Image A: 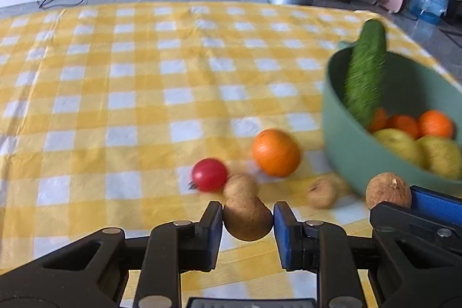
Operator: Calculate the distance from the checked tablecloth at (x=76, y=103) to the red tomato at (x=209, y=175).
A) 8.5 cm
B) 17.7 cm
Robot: B
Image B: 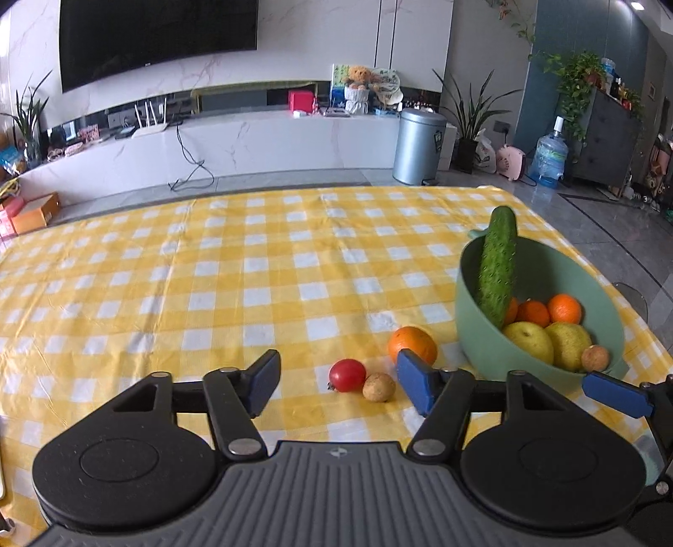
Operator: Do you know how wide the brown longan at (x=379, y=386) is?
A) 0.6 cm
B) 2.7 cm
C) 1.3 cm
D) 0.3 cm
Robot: B
